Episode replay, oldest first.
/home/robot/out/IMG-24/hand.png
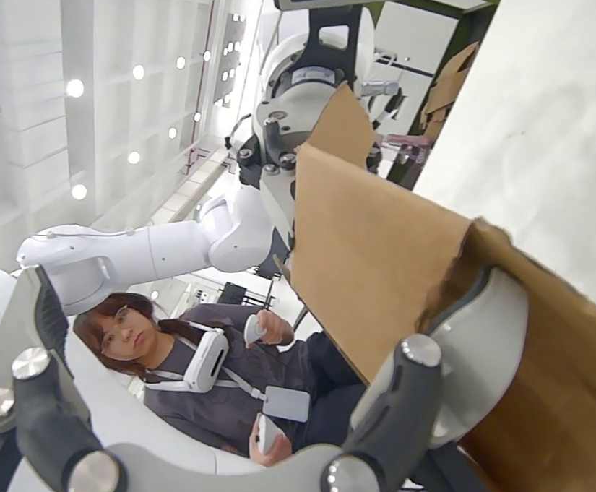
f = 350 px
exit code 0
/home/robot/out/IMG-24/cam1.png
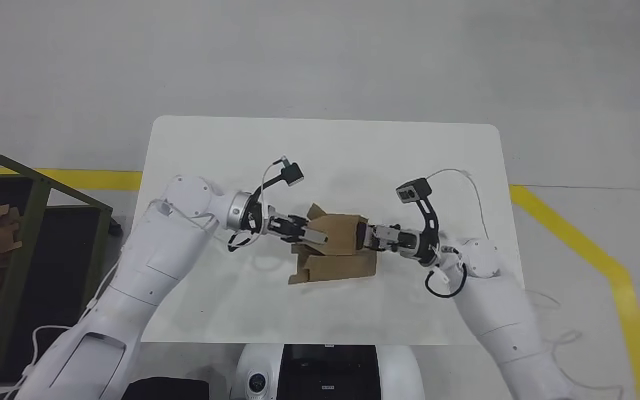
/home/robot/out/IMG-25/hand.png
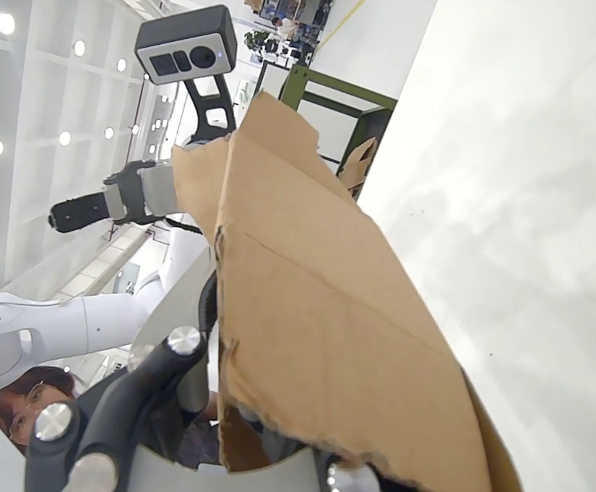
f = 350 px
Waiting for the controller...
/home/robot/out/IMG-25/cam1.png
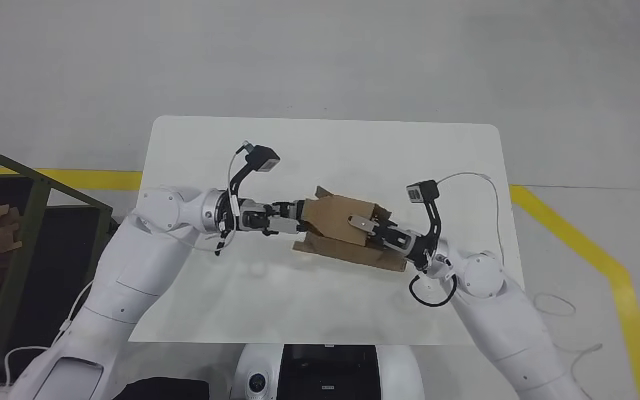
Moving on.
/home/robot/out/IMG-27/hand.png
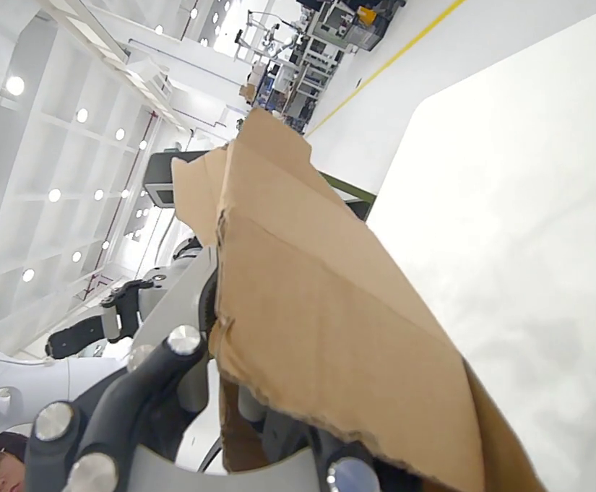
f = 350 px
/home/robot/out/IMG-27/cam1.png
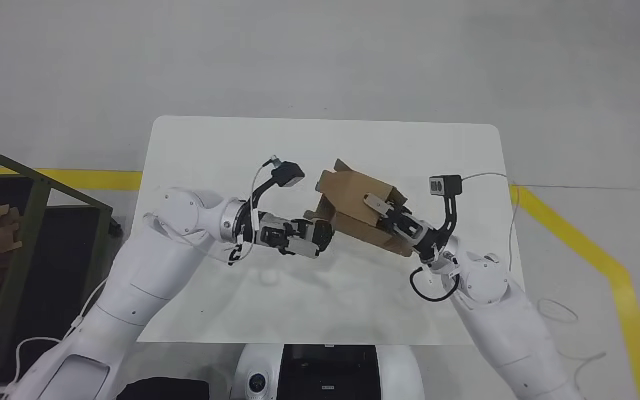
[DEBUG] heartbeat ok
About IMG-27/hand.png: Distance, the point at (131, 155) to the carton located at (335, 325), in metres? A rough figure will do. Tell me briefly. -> About 7.4 m, straight-line.
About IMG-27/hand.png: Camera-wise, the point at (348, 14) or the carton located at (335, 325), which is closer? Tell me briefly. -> Closer: the carton located at (335, 325)
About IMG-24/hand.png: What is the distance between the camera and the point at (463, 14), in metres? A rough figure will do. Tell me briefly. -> 1.0 m from the camera.
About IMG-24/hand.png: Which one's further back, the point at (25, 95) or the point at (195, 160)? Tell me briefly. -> Probably the point at (195, 160).
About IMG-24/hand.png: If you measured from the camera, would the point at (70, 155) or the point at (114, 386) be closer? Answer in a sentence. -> The nearer one is the point at (114, 386).
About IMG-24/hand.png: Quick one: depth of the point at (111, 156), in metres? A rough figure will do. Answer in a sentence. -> It's roughly 4.9 m from the lens.
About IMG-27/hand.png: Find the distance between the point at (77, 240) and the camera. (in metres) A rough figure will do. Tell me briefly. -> Maybe 5.7 m.
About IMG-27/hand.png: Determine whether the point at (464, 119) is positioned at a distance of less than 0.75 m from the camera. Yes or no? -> Yes
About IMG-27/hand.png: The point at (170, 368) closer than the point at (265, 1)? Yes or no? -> Yes
